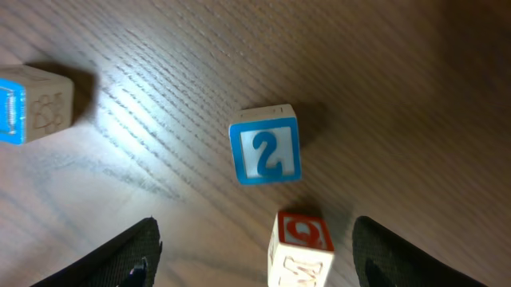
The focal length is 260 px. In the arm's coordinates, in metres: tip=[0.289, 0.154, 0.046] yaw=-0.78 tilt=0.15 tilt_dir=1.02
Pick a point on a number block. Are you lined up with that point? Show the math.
Number block: pixel (300, 249)
Spot straight below the gripper: (256, 174)
Offset right in the image ≈ 0.024 m
Offset up in the image ≈ -0.028 m
Image right, in the arm's axes = (cos(yaw), sin(yaw)) = (cos(-0.78), sin(-0.78)) = (0.711, -0.703)
Image up, in the arm's axes = (-sin(yaw), cos(yaw)) = (0.703, 0.711)
Move = offset right × image right + offset up × image up = 0.024 × (0.711, -0.703) + (-0.028) × (0.703, 0.711) = (-0.003, -0.037) m
New position = tip + move = (0.289, 0.154) + (-0.003, -0.037) = (0.286, 0.117) m
Length of the move = √((-0.003)² + (-0.037)²) = 0.037 m
Lined up (within 0.02 m)? 0.037 ≥ 0.02, so no
